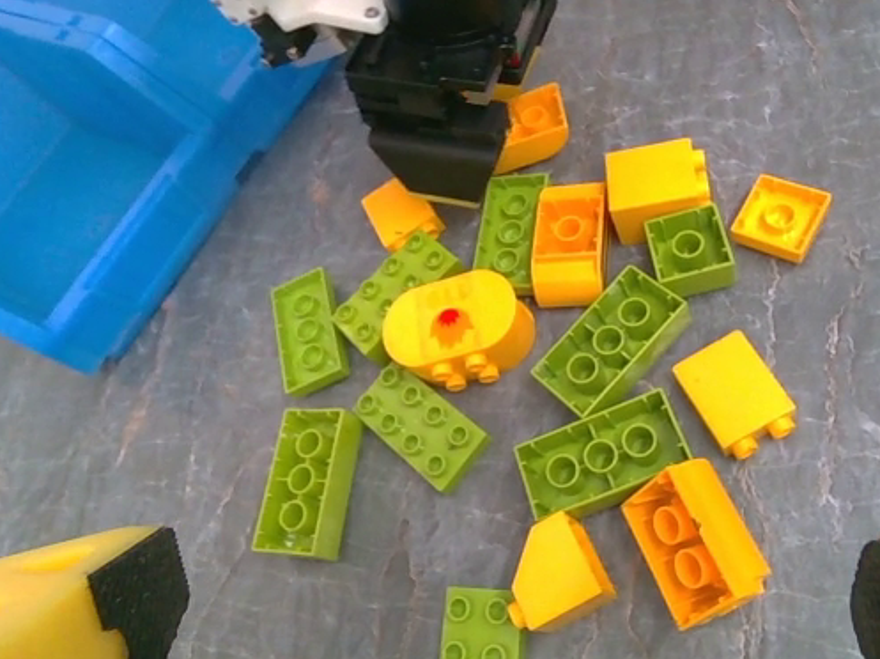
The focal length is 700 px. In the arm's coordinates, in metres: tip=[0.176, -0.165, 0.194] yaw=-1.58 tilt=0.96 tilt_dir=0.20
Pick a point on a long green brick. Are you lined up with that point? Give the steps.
Long green brick: pixel (583, 468)
Going straight down, the gripper lands at: (673, 625)
Gap right in the image ≈ -0.028 m
Gap up in the image ≈ 0.057 m
Image right, in the arm's axes = (cos(yaw), sin(yaw)) = (cos(-1.58), sin(-1.58)) = (-0.009, -1.000)
Image up, in the arm's axes = (-sin(yaw), cos(yaw)) = (1.000, -0.009)
Move = gap right × image right + gap up × image up = -0.028 × (-0.009, -1.000) + 0.057 × (1.000, -0.009) = (0.057, 0.027) m
Goal = tip + move = (0.176, -0.165) + (0.057, 0.027) = (0.233, -0.138) m
Distance to move = √(0.057² + 0.027²) = 0.063 m
Lined up (within 0.02 m)? 0.063 ≥ 0.02, so no
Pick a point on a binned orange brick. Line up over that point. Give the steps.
Binned orange brick: pixel (779, 220)
Going straight down, the gripper lands at: (673, 625)
Gap right in the image ≈ 0.064 m
Gap up in the image ≈ 0.159 m
Image right, in the arm's axes = (cos(yaw), sin(yaw)) = (cos(-1.58), sin(-1.58)) = (-0.009, -1.000)
Image up, in the arm's axes = (-sin(yaw), cos(yaw)) = (1.000, -0.009)
Move = gap right × image right + gap up × image up = 0.064 × (-0.009, -1.000) + 0.159 × (1.000, -0.009) = (0.158, -0.065) m
Goal = tip + move = (0.176, -0.165) + (0.158, -0.065) = (0.334, -0.230) m
Distance to move = √(0.158² + (-0.065)²) = 0.171 m
Lined up already (within 0.02 m)? 0.171 ≥ 0.02, so no
